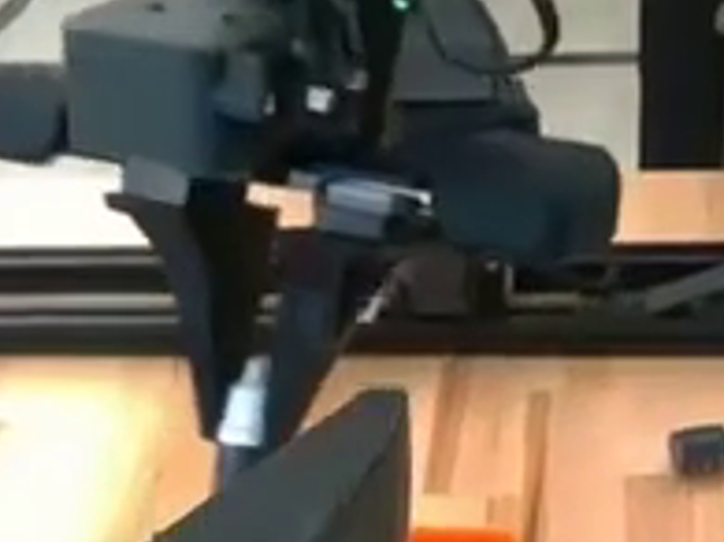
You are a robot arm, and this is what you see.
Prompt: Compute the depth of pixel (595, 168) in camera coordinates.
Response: Estimated at 31.3 centimeters.

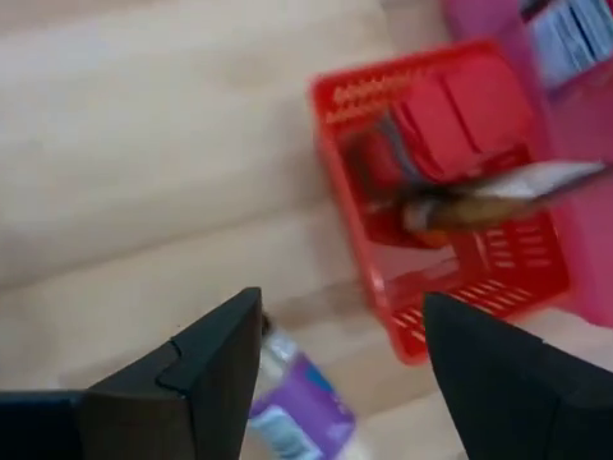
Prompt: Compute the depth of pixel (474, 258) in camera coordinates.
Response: Estimated at 27.6 centimeters.

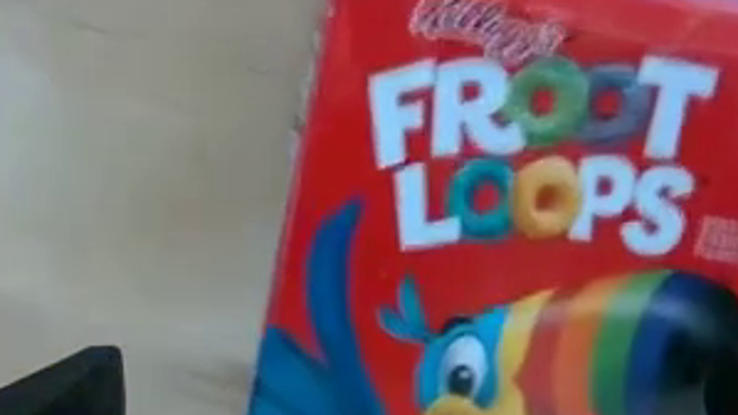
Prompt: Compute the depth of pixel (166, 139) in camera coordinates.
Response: Estimated at 14.8 centimeters.

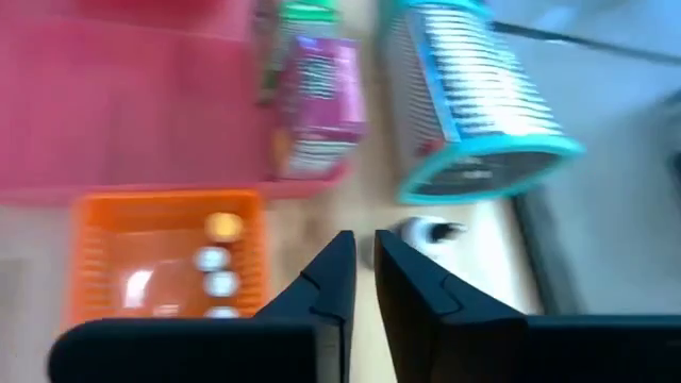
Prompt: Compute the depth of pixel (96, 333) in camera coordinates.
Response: Estimated at 3.5 centimeters.

